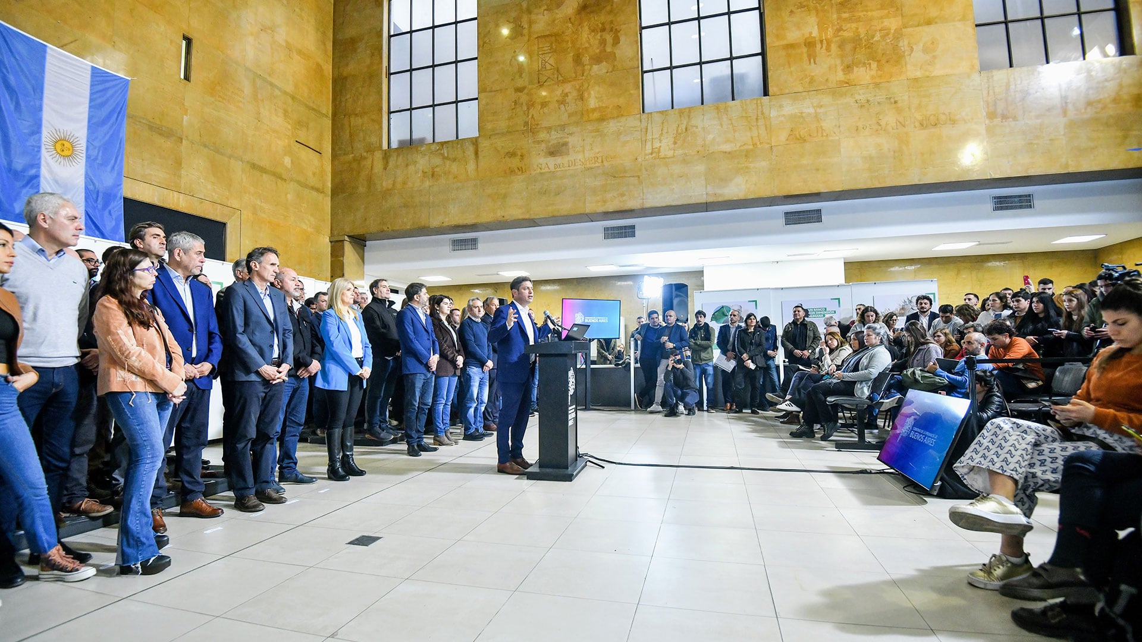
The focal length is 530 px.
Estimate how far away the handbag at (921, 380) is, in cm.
404.3
